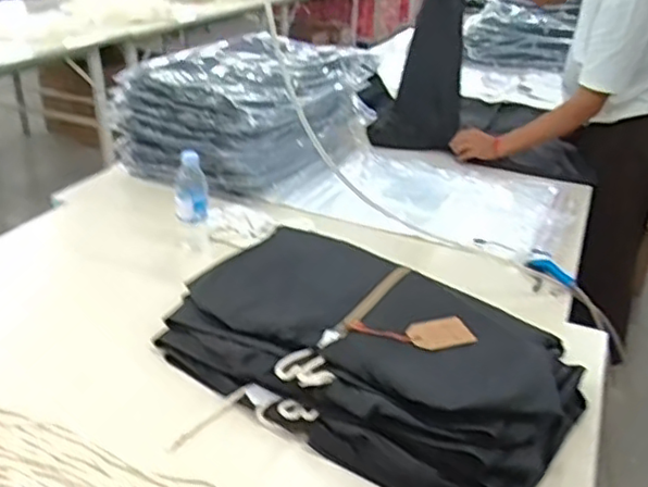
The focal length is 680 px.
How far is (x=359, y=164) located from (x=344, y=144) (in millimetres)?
93

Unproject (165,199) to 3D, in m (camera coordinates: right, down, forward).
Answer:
(-0.369, -0.103, 1.576)

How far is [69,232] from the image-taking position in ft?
4.91

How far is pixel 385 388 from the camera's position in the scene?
0.92m

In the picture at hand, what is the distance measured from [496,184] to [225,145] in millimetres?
707

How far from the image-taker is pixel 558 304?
4.144ft

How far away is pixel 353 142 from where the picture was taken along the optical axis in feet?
6.49

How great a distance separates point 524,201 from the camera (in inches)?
66.08

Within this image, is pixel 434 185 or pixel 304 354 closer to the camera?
pixel 304 354

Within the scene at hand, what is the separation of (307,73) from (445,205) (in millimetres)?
508

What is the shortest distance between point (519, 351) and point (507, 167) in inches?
39.65

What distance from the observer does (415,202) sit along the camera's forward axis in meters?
1.64

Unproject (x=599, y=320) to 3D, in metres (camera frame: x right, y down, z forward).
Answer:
(0.522, 0.145, 1.282)

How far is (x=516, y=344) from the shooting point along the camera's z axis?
3.418ft

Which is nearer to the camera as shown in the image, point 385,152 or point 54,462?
point 54,462

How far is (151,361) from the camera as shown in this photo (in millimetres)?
1067

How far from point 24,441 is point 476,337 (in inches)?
25.91

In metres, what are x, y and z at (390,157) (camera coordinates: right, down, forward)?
(0.195, -0.253, 1.977)

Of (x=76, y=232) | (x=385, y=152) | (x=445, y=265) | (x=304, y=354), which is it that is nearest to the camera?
(x=304, y=354)

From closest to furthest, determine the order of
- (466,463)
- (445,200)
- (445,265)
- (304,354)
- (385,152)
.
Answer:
(466,463), (304,354), (445,265), (445,200), (385,152)

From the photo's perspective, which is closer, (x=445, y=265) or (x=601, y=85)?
(x=445, y=265)

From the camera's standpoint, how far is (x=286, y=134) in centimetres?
164.9

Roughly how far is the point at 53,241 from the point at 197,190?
0.37 metres
